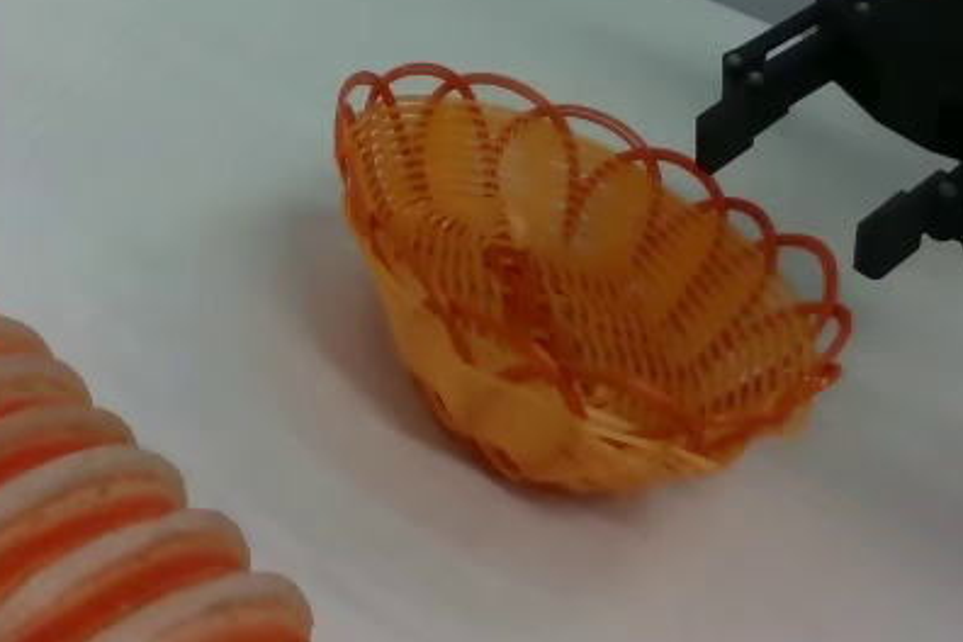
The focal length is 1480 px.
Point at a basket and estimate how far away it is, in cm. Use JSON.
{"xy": [604, 327], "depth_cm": 41.1}
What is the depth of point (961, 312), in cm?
52.9
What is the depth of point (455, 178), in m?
0.44
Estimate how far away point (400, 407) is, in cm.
36.8
